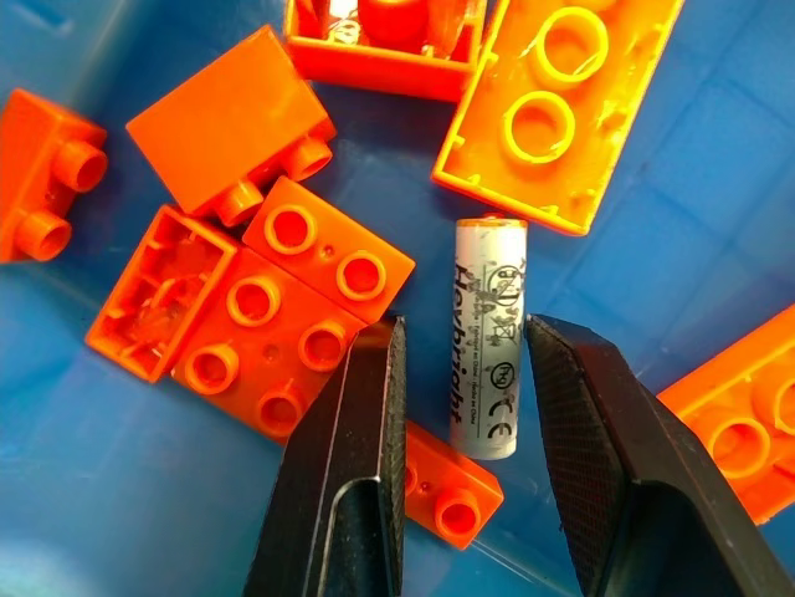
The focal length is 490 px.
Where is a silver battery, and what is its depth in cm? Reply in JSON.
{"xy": [488, 337], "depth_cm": 9.8}
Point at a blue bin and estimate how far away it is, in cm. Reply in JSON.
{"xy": [696, 238], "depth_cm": 10.8}
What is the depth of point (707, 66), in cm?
10.2
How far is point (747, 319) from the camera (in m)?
0.11
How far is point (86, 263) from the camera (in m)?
0.10
